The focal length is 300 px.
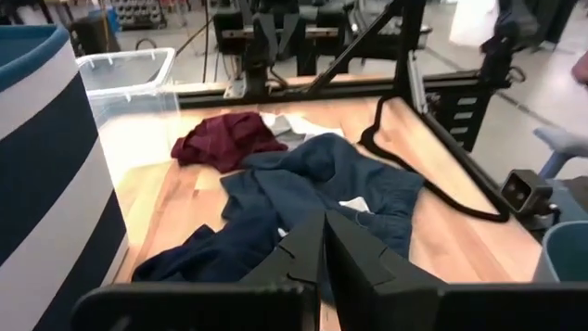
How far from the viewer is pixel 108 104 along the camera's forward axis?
534 millimetres

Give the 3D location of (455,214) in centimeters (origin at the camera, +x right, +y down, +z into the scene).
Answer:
(25.9, 7.9, 47.5)

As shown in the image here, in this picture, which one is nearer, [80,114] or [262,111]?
[80,114]

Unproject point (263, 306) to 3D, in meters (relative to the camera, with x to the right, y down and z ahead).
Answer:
(-0.004, 0.017, 0.035)

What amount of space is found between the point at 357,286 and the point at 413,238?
409 mm

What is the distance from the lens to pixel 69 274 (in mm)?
277

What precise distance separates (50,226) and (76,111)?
106 millimetres

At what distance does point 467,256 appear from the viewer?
1.333ft

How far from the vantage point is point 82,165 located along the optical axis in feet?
0.962

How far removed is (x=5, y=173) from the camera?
0.192 m

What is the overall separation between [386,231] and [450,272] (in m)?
0.094

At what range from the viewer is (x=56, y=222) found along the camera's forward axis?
0.255 m

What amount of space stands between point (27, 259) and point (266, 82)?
2.189 feet

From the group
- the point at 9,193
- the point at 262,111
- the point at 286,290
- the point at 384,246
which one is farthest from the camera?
the point at 262,111

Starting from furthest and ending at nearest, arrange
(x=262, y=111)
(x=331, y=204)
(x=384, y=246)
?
(x=262, y=111)
(x=331, y=204)
(x=384, y=246)

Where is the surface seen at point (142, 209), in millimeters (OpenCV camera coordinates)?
(-259, 75, 511)

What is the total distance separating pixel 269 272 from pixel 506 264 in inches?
17.81

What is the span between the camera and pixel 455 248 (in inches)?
16.45

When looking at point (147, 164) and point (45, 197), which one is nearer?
point (45, 197)

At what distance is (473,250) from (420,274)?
0.429 metres

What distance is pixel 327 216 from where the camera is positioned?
3.91 inches

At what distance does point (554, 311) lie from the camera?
3.5cm

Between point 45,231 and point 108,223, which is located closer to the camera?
point 45,231
